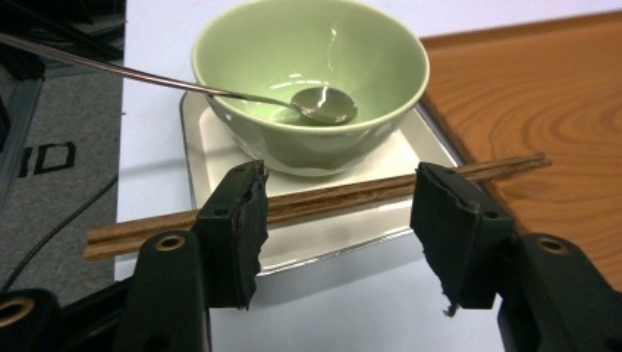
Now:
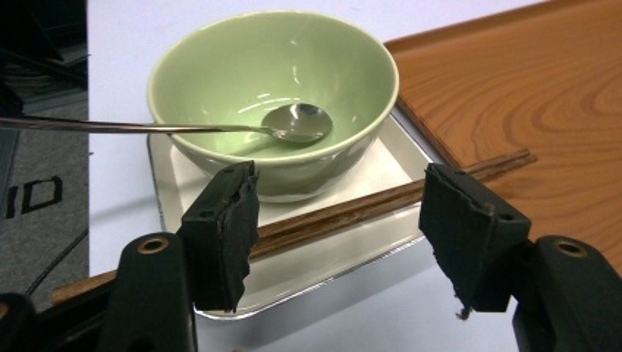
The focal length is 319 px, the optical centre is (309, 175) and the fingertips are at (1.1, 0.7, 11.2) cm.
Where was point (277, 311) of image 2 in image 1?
[290, 275]
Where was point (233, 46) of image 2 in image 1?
[274, 23]
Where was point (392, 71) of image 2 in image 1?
[423, 65]
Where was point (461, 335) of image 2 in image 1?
[448, 332]
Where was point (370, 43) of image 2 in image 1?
[405, 37]
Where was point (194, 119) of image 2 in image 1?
[231, 87]
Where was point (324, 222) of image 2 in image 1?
[344, 197]
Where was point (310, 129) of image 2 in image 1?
[335, 112]
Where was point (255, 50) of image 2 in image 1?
[294, 31]
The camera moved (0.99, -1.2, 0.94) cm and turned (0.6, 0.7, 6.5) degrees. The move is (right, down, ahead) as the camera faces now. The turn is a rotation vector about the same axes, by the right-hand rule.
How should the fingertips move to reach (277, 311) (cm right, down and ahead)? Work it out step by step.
Same point in image 1: (290, 275)
Lens distortion: small
Corrected for the turn = (290, 275) rotated by (-0.6, -0.7, -6.5) degrees = (298, 280)
Disparity in y = 280 − 311 = -31 px
Pixels from centre = 280 − 175 = 105 px
Depth = (focal length × move down − pixels from centre × move ahead) ÷ disparity = (319 × (-1.2) − 105 × 0.94) ÷ (-31) = (-382.8 − 98.7) ÷ (-31) = -481.5 ÷ (-31) = 15.5 cm
Right of the camera = (x − centre x) × depth ÷ focal length = (277 − 309) × 15.5 ÷ 319 = -1.6 cm
Down from the camera = (y − centre y) × depth ÷ focal length = (311 − 175) × 15.5 ÷ 319 = 6.6 cm
Offset = (right, down, depth) − fingertips = (-1.6, 6.6, 15.5) − (1.1, 0.7, 11.2) = (-2.7, 5.9, 4.3) cm
Between the fingers? no
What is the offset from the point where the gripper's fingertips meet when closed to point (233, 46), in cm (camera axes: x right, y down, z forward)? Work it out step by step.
Same point in image 1: (274, 23)
Lens distortion: small
Corrected for the turn = (274, 23) rotated by (-0.6, -0.7, -6.5) degrees = (253, 32)
Disparity in x = 253 − 233 = 20 px
Pixels from centre = 253 − 309 = -56 px
Depth = (focal length × move right − pixels from centre × move ahead) ÷ disparity = (319 × 0.99 − (-56) × 0.94) ÷ 20 = (315.81 − (-52.64)) ÷ 20 = 368.45 ÷ 20 = 18.4 cm
Right of the camera = (x − centre x) × depth ÷ focal length = (233 − 309) × 18.4 ÷ 319 = -4.4 cm
Down from the camera = (y − centre y) × depth ÷ focal length = (46 − 175) × 18.4 ÷ 319 = -7.4 cm
Offset = (right, down, depth) − fingertips = (-4.4, -7.4, 18.4) − (1.1, 0.7, 11.2) = (-5.5, -8.1, 7.2) cm
Between the fingers? no
